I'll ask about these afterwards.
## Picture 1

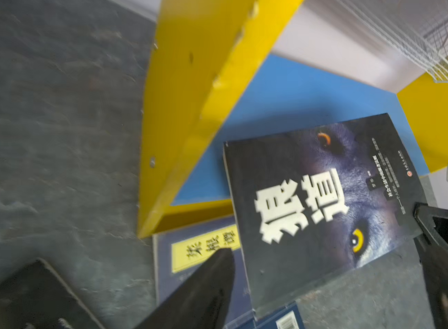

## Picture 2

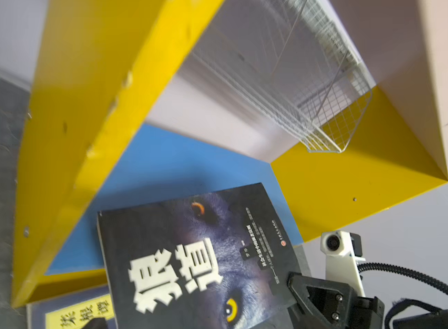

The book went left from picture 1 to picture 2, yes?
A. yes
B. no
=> A. yes
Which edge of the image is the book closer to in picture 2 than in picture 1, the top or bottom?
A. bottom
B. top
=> A. bottom
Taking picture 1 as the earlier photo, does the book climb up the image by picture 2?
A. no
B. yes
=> A. no
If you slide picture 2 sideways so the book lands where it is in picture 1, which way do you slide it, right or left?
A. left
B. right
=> B. right
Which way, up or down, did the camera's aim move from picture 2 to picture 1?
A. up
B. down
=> B. down
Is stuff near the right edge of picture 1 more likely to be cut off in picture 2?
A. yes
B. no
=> B. no
